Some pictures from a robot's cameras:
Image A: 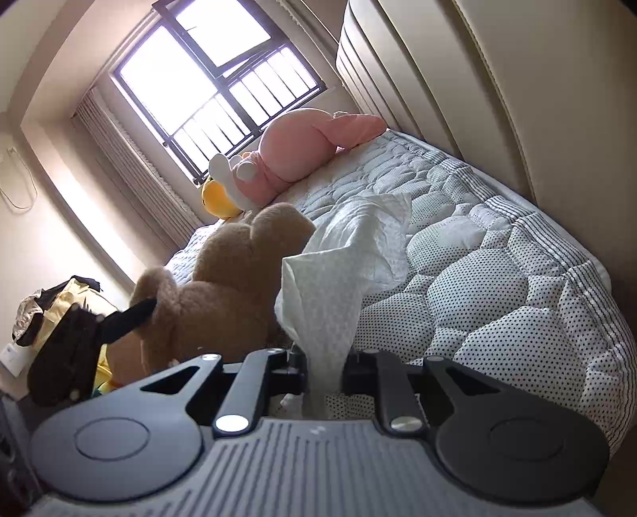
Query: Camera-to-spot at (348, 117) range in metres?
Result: Roughly 0.763 metres.
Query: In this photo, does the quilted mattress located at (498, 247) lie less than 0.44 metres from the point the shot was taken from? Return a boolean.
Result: True
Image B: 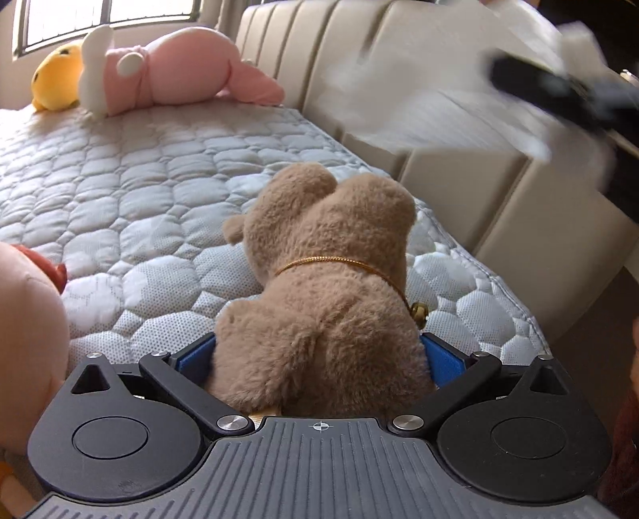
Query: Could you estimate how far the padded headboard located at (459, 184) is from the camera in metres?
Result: Its depth is about 0.400 metres.
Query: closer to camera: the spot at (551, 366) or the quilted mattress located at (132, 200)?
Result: That's the spot at (551, 366).
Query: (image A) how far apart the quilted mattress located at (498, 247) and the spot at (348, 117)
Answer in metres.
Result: 0.702 metres
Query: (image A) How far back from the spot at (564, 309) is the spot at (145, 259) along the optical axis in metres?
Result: 2.105 metres farther.
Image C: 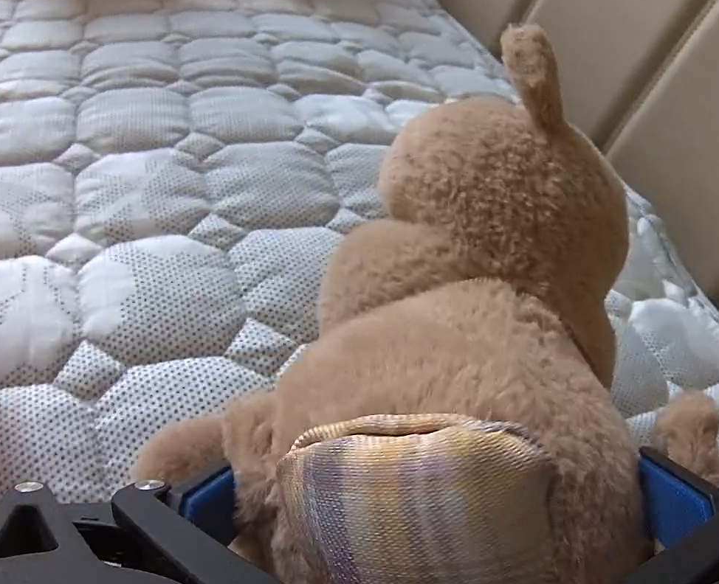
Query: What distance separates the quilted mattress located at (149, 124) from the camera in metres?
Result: Roughly 0.301 metres from the viewpoint.
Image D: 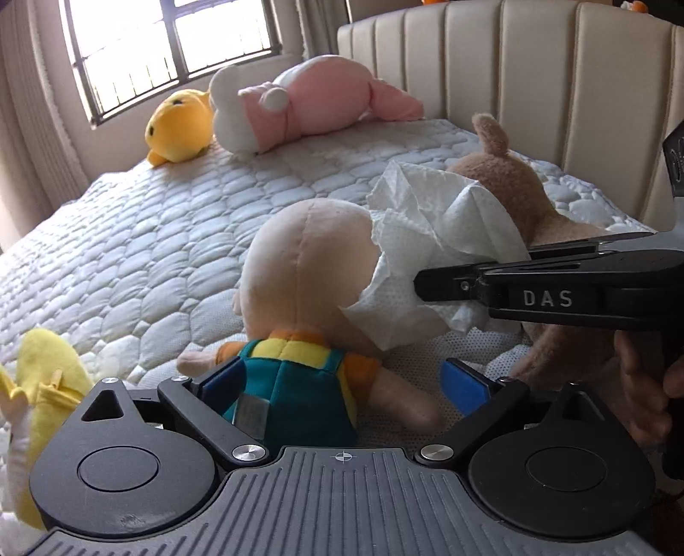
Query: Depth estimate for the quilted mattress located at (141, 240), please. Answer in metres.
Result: I'd estimate 0.499 metres.
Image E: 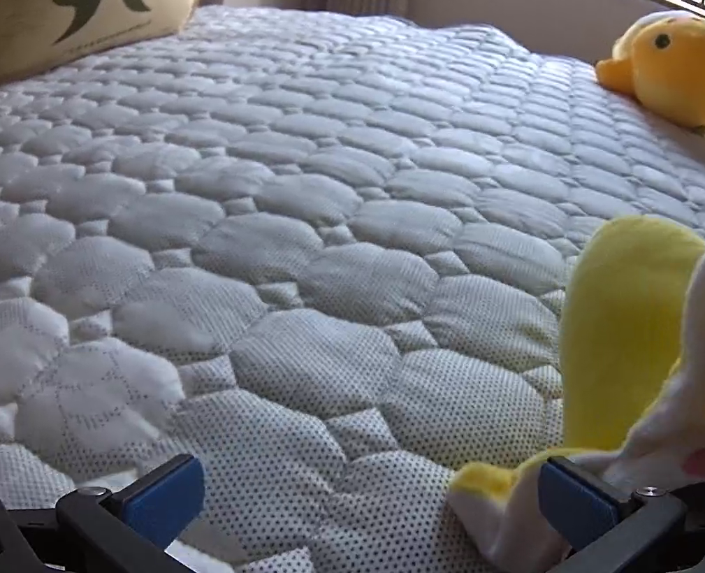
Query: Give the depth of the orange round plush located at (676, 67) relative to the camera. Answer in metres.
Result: Estimated at 0.688 metres.
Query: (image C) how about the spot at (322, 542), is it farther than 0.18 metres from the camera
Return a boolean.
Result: False
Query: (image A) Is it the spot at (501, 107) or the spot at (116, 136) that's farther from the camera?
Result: The spot at (116, 136) is deeper.
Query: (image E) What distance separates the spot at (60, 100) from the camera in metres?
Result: That's 0.542 metres.
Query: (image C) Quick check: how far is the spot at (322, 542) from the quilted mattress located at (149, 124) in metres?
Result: Roughly 0.281 metres in a straight line.
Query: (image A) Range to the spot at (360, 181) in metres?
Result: 0.518 metres from the camera.
